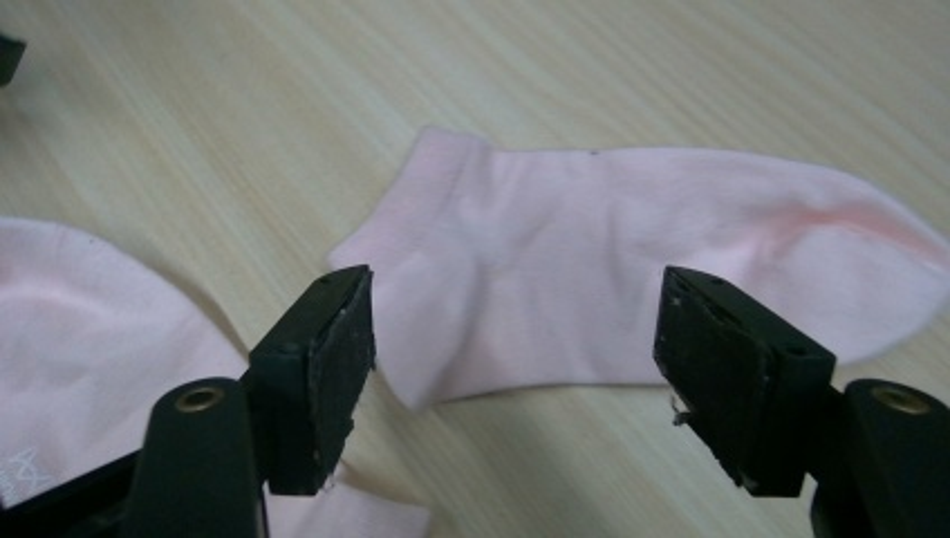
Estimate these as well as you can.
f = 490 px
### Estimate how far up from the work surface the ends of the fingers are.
4.8 centimeters

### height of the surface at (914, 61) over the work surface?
0.0 centimeters

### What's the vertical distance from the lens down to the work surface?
15.5 centimeters

